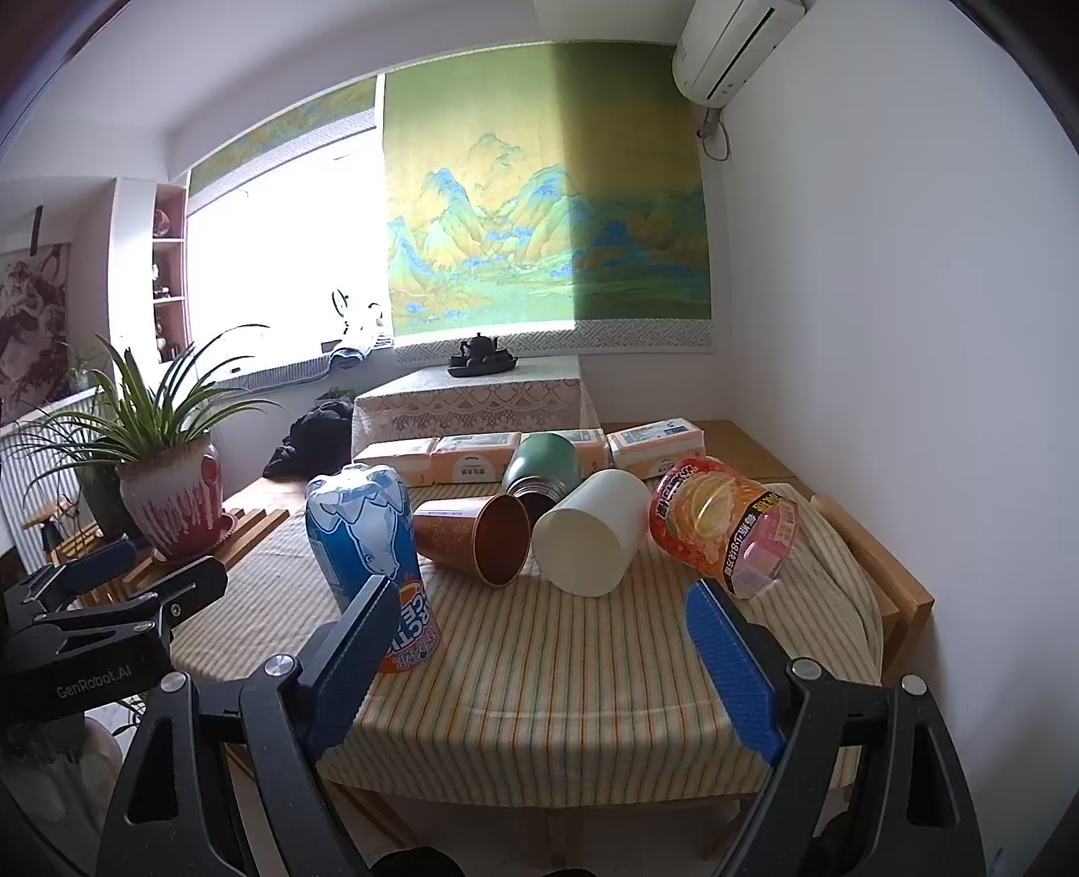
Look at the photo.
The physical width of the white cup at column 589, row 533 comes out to 2.6 inches.
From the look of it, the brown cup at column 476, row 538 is 11.7 inches from the camera.
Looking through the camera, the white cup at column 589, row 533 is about 11.3 inches away.
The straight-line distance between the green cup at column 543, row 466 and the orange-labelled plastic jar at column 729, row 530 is 7.2 inches.
